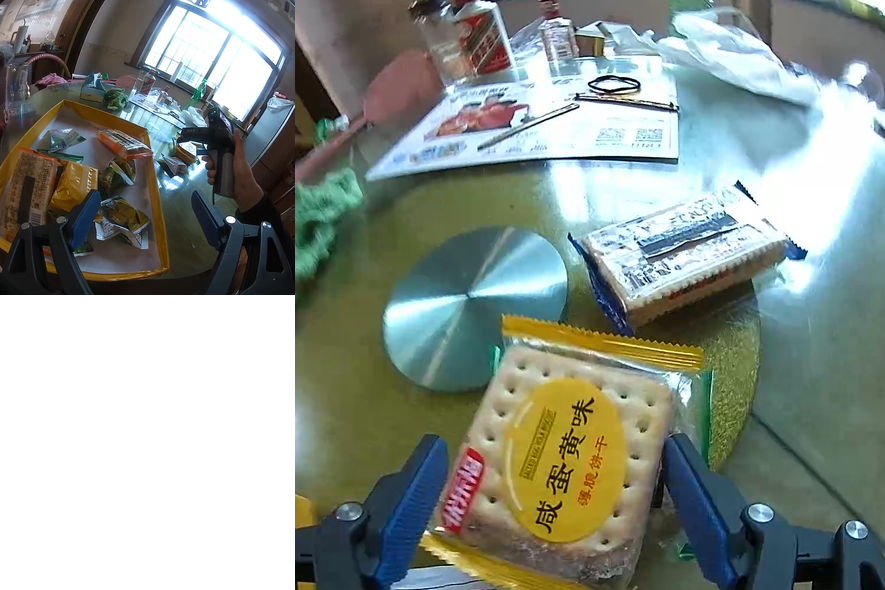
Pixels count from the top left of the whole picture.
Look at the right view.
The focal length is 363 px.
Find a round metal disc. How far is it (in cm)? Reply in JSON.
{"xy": [469, 307], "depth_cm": 20.6}
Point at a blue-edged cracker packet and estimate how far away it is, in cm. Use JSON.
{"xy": [681, 260], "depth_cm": 16.3}
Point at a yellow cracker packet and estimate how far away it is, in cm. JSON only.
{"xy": [558, 466], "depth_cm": 10.7}
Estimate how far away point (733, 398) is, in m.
0.155
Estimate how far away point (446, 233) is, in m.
0.246
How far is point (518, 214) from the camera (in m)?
0.239
